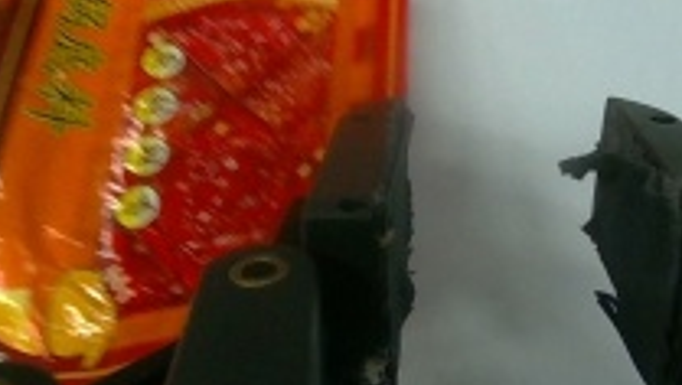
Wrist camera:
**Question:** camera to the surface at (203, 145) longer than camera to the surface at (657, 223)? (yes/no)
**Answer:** yes

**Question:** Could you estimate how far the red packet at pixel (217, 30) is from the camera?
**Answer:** 15.9 cm

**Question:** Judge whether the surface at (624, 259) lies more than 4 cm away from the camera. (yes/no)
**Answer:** yes

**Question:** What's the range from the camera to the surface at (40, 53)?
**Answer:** 15.7 cm

